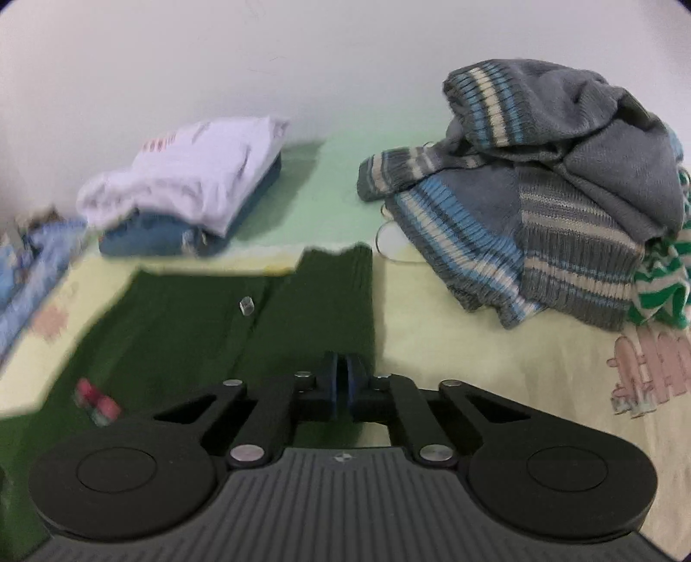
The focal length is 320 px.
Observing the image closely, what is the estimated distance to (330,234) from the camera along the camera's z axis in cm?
27.8

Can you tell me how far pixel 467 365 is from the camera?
16.2 centimetres

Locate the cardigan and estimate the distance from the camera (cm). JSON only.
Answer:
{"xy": [194, 329], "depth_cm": 21.4}

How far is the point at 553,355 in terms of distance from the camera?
0.493 feet

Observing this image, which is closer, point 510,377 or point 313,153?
point 510,377

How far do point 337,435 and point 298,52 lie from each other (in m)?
0.427

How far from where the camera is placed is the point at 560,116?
0.156 m

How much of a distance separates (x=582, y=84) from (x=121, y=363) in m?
0.401

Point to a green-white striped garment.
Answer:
[661, 285]

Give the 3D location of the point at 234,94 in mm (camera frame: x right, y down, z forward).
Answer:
(-160, -274, 398)

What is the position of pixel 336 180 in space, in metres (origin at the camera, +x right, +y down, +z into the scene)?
(-0.008, -0.111, 0.349)

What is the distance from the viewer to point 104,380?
18.6 cm

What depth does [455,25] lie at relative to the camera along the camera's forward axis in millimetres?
275

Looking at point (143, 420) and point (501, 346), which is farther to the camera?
point (501, 346)

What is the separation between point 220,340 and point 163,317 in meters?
0.069

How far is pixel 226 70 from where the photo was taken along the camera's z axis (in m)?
0.373

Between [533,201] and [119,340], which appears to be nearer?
[533,201]

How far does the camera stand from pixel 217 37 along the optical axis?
336 millimetres

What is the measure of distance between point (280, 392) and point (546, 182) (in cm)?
21.6
